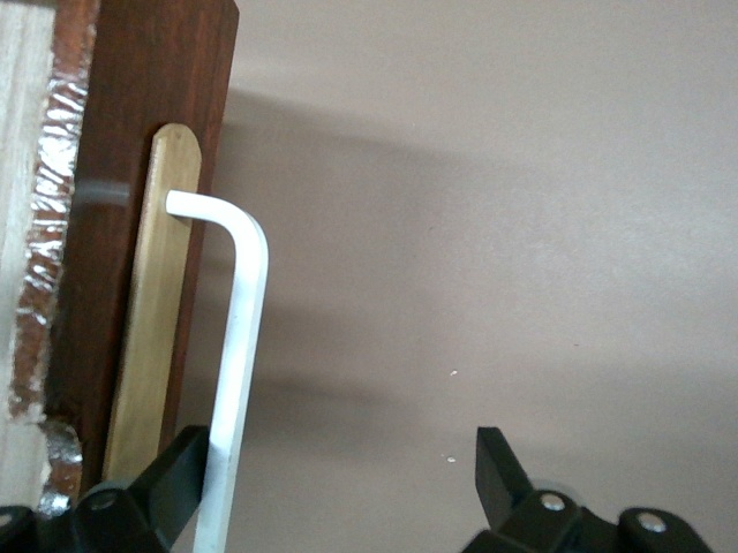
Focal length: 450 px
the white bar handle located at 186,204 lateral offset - 4.9 centimetres to the left
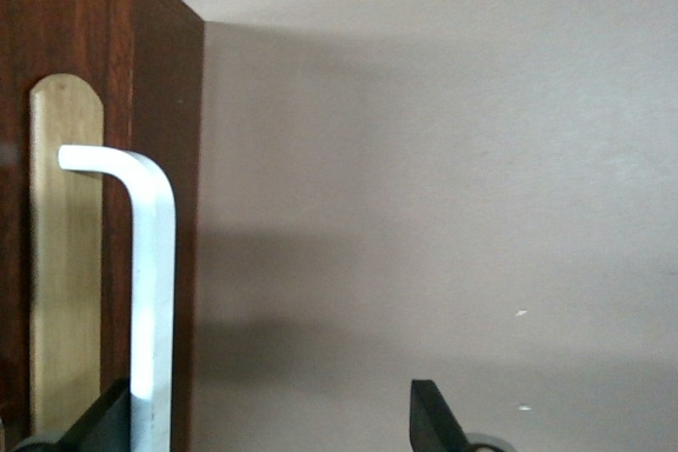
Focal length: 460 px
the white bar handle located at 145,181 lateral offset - 3.7 centimetres to the left
